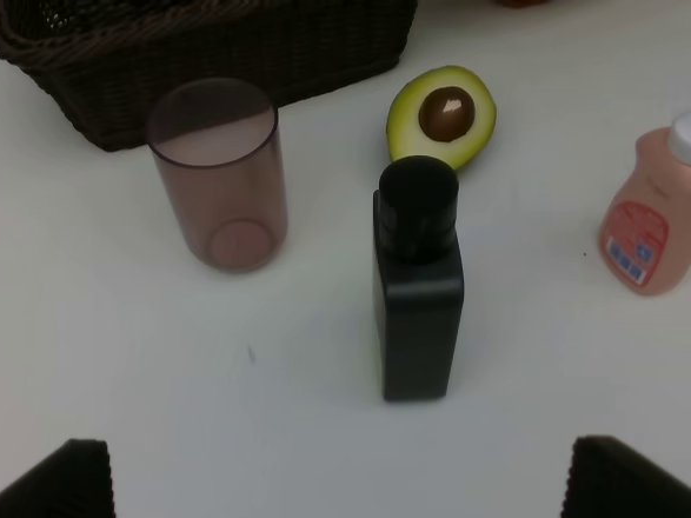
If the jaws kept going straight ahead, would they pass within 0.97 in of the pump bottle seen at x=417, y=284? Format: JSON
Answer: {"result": false}
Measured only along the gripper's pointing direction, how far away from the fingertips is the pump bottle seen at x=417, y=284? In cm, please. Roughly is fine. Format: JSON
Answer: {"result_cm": 17}
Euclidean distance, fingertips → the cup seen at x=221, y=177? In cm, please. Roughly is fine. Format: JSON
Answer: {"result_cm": 24}
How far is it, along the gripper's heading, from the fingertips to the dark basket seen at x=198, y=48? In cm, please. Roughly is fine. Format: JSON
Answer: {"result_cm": 37}
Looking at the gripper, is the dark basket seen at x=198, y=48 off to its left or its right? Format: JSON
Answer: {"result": "left"}
